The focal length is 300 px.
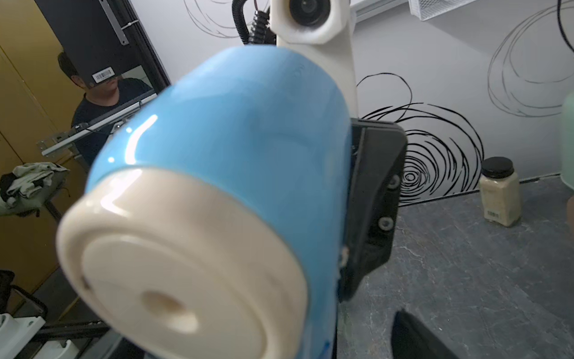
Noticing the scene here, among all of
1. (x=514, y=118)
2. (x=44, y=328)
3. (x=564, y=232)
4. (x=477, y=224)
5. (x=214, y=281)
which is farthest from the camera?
(x=44, y=328)

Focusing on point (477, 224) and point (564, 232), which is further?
point (477, 224)

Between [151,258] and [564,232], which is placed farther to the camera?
[564,232]

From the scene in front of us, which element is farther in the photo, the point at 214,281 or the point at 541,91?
the point at 541,91

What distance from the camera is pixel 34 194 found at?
2.11 meters

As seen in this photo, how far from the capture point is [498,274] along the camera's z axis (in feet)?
1.59

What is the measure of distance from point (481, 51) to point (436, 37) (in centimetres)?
8.5

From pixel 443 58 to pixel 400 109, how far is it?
117mm

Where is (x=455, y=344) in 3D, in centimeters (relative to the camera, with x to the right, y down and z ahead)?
(22.2, 20.2, 43.0)

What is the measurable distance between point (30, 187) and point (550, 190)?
279.7 cm

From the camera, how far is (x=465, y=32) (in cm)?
55.8

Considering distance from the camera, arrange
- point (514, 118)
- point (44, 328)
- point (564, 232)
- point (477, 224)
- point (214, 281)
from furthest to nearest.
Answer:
point (44, 328), point (514, 118), point (477, 224), point (564, 232), point (214, 281)

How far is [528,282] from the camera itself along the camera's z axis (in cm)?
46.1

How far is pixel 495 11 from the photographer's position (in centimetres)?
53.6

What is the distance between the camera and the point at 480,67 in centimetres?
58.4

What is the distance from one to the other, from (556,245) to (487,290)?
129 mm

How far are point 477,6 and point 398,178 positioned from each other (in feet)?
1.83

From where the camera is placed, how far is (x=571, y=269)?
45.4cm

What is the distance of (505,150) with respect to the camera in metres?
0.65

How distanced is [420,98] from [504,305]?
367 millimetres

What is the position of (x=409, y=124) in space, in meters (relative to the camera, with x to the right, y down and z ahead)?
(0.262, -0.113, 0.661)

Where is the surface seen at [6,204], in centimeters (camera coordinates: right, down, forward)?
(-200.3, 16.0, 204.9)

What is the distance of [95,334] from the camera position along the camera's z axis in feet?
2.27
